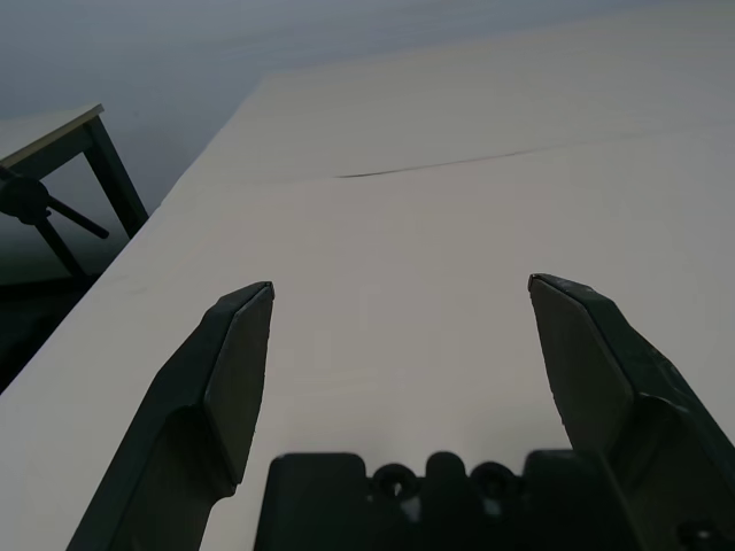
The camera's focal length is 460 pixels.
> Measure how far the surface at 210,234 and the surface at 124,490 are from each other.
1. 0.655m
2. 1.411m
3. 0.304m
3
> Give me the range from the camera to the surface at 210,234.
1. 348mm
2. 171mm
1
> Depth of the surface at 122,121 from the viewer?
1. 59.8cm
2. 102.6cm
2
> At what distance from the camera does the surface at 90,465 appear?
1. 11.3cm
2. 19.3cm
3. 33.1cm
2
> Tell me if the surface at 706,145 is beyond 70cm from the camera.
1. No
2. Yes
1
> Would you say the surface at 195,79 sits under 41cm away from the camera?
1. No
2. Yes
1
